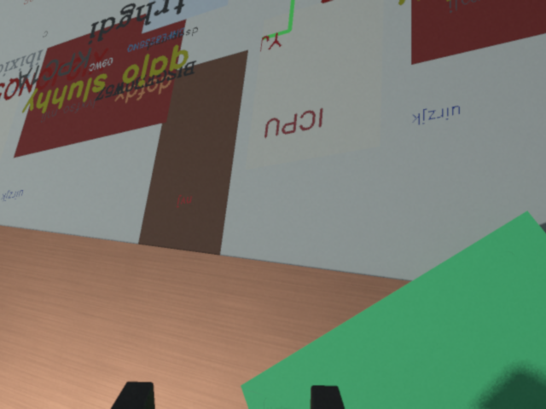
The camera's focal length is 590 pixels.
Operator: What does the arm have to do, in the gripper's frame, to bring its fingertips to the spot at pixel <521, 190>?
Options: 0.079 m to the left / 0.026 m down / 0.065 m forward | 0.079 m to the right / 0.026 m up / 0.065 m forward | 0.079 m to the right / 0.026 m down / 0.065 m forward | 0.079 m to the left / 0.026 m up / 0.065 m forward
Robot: 0.079 m to the right / 0.026 m up / 0.065 m forward
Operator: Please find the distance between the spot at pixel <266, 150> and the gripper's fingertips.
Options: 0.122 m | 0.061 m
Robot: 0.122 m
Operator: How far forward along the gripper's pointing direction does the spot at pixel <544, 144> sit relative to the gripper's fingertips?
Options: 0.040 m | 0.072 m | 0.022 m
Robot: 0.072 m
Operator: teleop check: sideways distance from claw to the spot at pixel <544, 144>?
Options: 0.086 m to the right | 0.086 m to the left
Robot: 0.086 m to the right
